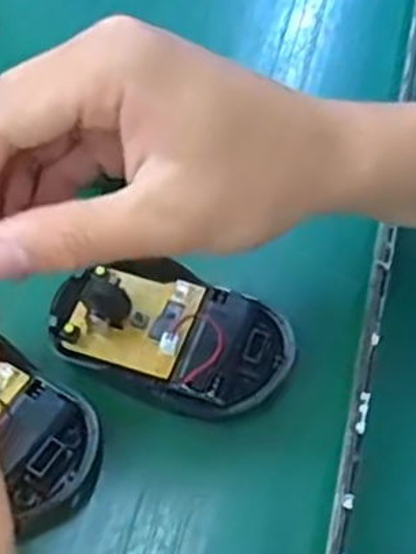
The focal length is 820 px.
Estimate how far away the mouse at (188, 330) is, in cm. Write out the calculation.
Edge pixels: (62, 284), (282, 386)
Actual span: about 9.8 cm
Span in the image = sqrt((282 - 62)^2 + (386 - 284)^2) = 242 px
Depth = focal length * actual span / span in the image = 820 * 9.8 / 242 = 33.2 cm
